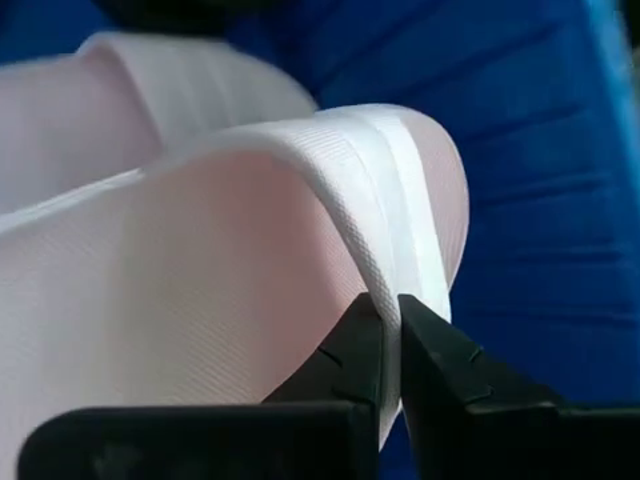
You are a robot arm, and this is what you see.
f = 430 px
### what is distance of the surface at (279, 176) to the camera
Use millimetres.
approx. 130 mm

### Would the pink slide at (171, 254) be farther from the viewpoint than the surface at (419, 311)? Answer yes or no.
yes

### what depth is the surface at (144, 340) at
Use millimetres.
approx. 149 mm

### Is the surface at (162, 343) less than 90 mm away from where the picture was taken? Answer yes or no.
no

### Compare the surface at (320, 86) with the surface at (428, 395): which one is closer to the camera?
the surface at (428, 395)

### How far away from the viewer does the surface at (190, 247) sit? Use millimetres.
approx. 145 mm

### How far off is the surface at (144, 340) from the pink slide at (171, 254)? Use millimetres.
approx. 31 mm

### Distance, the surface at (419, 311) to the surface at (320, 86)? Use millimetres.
approx. 211 mm

